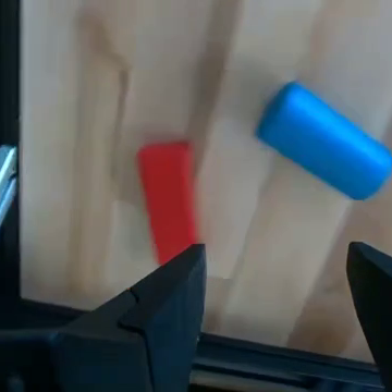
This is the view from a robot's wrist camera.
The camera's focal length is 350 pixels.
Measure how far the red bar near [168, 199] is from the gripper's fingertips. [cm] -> 10
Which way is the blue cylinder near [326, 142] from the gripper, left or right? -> right
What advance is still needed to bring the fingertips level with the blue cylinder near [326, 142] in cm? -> 7
